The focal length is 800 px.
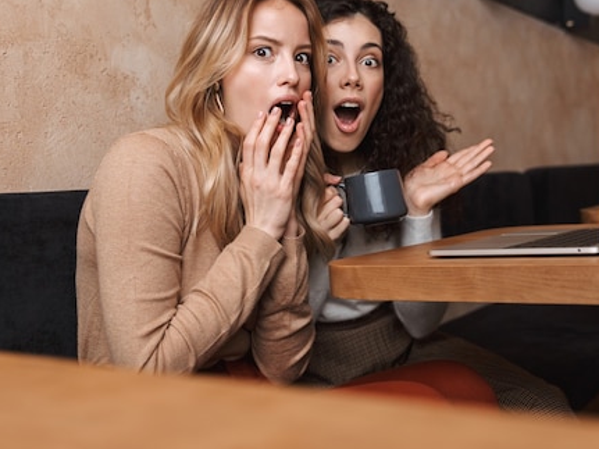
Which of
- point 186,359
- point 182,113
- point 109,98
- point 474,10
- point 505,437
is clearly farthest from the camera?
point 474,10

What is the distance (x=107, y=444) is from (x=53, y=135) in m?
1.30

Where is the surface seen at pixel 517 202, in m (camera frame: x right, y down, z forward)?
(0.77, -0.08, 2.82)

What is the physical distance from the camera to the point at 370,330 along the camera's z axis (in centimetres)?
157

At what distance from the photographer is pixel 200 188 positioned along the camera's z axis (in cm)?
120

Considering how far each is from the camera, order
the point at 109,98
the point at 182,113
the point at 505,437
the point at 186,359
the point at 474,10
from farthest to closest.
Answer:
1. the point at 474,10
2. the point at 109,98
3. the point at 182,113
4. the point at 186,359
5. the point at 505,437

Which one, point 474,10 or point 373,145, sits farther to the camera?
point 474,10

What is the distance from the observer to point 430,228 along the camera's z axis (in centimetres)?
164

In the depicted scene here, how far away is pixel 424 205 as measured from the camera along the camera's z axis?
63.6 inches

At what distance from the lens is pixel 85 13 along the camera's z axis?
5.07ft

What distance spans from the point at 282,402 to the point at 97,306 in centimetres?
97

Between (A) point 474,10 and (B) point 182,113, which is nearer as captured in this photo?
(B) point 182,113

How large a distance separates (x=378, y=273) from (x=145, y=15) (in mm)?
869

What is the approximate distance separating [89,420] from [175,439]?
47mm

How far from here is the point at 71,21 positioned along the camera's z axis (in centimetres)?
152

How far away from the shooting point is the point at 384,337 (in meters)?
1.59

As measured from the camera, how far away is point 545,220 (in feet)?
10.2

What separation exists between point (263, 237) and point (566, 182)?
2.43 m

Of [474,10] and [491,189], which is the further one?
[474,10]

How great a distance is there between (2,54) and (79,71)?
17 centimetres

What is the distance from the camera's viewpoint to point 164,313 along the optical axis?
1.08 metres

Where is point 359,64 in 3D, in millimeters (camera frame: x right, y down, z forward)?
(131, -349, 1743)

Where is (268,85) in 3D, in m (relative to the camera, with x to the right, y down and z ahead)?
(-0.05, -0.23, 1.35)
